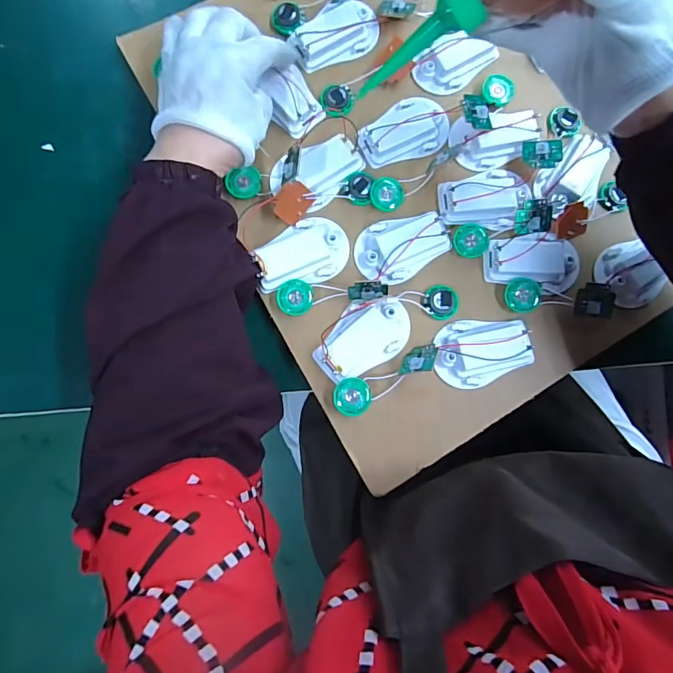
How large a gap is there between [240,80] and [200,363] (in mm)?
198

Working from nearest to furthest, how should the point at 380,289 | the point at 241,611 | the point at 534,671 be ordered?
the point at 534,671, the point at 241,611, the point at 380,289

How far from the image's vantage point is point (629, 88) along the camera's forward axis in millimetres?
209

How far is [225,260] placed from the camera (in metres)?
0.312

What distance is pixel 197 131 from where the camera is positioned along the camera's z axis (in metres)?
0.304

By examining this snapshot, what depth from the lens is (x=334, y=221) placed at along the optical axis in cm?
36.5

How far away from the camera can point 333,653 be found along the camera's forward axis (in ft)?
0.745

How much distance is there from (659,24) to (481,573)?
11.14 inches

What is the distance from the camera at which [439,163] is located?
1.148 ft

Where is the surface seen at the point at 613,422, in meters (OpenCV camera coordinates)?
(0.320, 0.097, 0.501)

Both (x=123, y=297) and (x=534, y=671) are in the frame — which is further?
(x=123, y=297)

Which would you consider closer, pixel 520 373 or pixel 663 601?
pixel 663 601

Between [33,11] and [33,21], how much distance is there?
0.034ft

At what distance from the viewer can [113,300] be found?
292mm

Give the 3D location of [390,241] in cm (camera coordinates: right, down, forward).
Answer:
(4.4, -7.8, 35.0)

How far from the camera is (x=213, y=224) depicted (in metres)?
0.301

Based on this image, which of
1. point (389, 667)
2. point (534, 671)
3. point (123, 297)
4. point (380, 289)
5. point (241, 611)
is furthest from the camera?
point (380, 289)

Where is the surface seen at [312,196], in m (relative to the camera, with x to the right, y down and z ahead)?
(-0.019, -0.116, 0.358)

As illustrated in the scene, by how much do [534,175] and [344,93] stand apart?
17.9cm

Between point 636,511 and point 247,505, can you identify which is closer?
point 636,511

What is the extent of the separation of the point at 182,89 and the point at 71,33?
0.161 metres

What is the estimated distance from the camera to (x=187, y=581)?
24.3 centimetres

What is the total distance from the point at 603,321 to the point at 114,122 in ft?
1.457
